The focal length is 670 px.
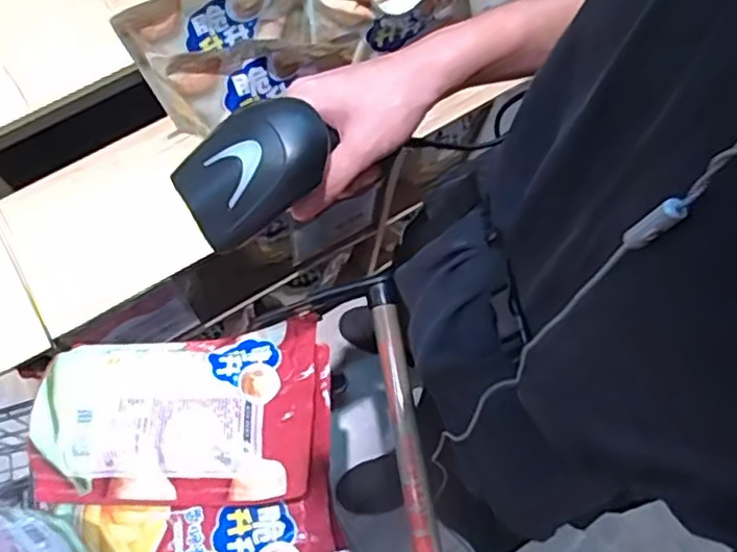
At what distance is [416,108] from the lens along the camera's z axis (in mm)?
432

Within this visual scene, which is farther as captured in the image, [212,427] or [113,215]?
[113,215]

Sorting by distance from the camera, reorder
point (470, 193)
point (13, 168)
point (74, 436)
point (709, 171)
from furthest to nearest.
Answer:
point (13, 168)
point (74, 436)
point (470, 193)
point (709, 171)

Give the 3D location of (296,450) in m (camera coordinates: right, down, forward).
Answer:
(-0.067, 0.161, 0.614)

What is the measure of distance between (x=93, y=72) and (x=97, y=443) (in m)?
0.427

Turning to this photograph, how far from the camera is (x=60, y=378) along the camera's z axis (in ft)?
2.143

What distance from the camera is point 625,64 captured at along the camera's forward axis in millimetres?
295

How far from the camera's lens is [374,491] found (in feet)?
4.720

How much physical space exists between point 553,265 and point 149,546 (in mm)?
475

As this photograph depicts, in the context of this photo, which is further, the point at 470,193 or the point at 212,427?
the point at 212,427

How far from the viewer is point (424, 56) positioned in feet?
1.429

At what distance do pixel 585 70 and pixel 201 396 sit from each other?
0.467 metres

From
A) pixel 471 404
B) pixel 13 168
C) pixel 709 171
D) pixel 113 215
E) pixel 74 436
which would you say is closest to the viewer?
pixel 709 171

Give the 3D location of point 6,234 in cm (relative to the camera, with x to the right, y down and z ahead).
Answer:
(-47.7, -5.4, 86.2)

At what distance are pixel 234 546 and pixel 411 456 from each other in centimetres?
18.7

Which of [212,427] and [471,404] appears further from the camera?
[212,427]

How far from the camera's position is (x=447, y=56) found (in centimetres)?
43.5

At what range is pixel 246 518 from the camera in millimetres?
628

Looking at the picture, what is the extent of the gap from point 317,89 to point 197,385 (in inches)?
13.72

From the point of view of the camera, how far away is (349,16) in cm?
66.7

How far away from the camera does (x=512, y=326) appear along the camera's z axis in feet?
1.513

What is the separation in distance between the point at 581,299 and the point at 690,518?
13.3 centimetres

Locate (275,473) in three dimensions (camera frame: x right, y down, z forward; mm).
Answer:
(-85, 180, 605)
